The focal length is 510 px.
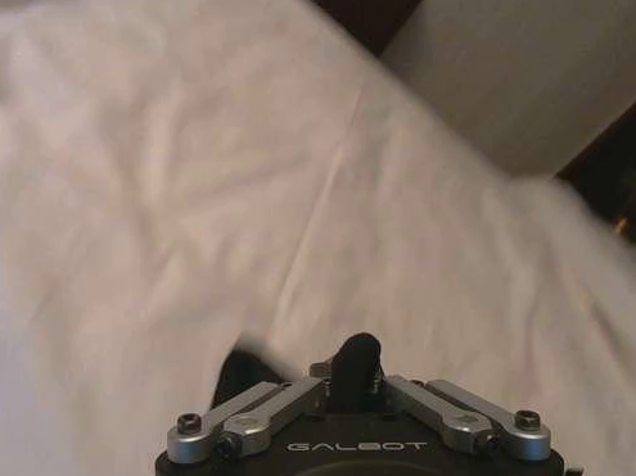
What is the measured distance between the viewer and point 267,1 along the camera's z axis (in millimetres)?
1225

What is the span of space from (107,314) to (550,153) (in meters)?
3.727

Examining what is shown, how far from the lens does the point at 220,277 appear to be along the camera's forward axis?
0.405 meters

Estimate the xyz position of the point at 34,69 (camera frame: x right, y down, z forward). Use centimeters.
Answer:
(-25.1, -14.9, 44.7)

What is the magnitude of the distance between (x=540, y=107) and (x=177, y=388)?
3601 millimetres

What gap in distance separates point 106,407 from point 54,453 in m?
0.035

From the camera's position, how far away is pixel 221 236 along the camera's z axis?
0.450 meters

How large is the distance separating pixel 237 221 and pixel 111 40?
0.274m

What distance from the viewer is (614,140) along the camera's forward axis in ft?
10.934

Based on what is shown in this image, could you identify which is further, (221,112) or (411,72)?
(411,72)

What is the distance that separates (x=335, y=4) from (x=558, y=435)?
8.688ft

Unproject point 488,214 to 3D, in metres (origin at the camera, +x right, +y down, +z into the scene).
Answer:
(0.362, -0.049, 1.077)

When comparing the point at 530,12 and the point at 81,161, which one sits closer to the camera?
the point at 81,161

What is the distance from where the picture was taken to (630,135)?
3303 millimetres

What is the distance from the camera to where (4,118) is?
0.391 metres

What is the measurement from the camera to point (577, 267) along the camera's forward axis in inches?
48.02

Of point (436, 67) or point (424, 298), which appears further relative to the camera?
point (436, 67)

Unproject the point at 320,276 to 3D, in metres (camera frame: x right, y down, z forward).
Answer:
(0.002, 0.038, 0.496)

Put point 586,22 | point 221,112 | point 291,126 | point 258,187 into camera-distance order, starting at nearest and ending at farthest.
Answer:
1. point 258,187
2. point 221,112
3. point 291,126
4. point 586,22

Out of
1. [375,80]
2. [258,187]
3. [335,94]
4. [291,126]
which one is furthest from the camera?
[375,80]

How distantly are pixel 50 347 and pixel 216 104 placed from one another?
42.2 cm

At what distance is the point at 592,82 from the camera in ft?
10.805

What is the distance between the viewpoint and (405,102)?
1361 millimetres
